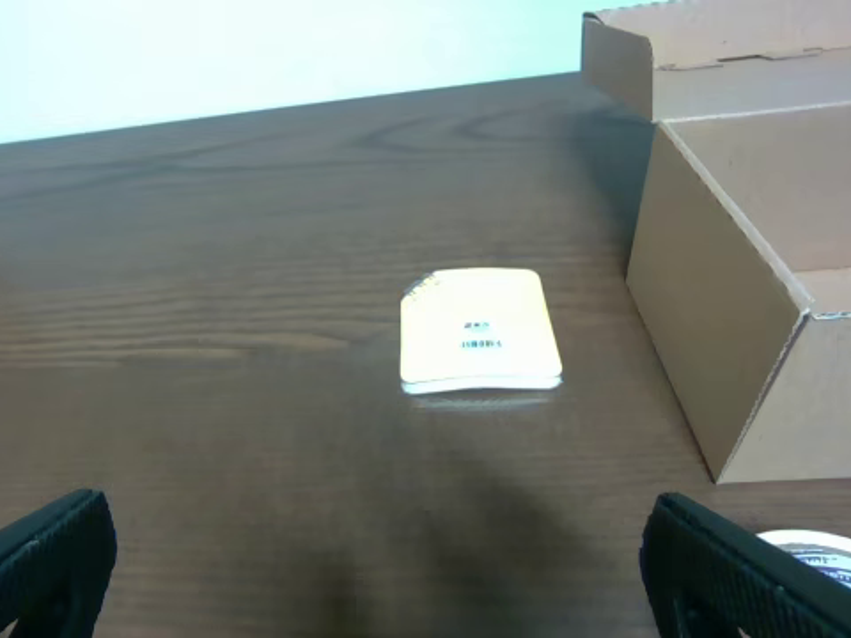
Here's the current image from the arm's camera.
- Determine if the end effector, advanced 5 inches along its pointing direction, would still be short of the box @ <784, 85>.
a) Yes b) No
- a
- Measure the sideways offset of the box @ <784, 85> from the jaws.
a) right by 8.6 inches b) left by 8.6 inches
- a
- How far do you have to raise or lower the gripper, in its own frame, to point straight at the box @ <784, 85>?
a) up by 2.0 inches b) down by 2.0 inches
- a
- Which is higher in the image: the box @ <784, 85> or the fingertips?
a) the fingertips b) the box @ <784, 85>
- b
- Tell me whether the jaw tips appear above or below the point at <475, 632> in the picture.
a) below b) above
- b
